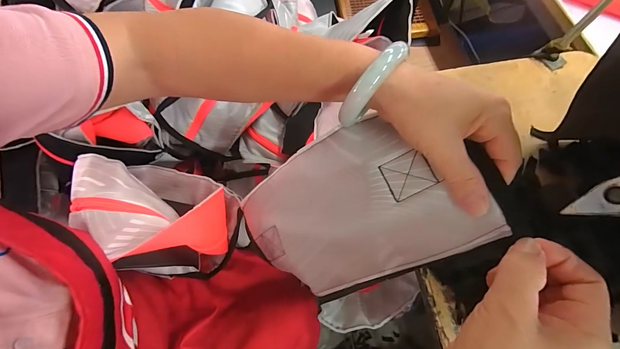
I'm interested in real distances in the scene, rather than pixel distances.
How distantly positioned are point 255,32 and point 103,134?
305 mm

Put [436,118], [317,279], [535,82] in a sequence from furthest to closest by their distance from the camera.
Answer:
[535,82] > [317,279] > [436,118]

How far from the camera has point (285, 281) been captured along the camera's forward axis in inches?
22.33

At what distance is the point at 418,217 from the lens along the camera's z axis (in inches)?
9.16

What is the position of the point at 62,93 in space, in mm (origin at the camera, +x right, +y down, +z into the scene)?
(-173, -57, 207)

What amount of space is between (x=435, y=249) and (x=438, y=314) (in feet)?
0.344

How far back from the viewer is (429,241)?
23.2cm

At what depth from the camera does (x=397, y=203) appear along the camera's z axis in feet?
0.789

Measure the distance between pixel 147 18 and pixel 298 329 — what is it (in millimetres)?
472

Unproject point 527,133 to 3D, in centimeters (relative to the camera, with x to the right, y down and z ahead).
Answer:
(27.3, -5.1, 37.3)

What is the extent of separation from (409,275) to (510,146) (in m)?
0.201

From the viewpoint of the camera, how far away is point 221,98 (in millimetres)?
284

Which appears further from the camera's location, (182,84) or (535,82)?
(535,82)

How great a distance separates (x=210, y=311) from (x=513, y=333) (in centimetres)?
42.3

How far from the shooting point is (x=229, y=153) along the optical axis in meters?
0.542

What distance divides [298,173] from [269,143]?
20.4cm

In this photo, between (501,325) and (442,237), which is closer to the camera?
(501,325)

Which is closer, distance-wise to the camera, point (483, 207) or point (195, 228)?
point (483, 207)

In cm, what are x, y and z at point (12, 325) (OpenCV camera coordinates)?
(-20.9, 10.6, 20.8)

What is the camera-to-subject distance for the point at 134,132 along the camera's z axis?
0.416 m

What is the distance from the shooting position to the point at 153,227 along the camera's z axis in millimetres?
328

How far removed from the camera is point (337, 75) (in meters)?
0.222

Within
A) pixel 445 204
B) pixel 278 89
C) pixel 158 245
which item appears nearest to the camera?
pixel 445 204
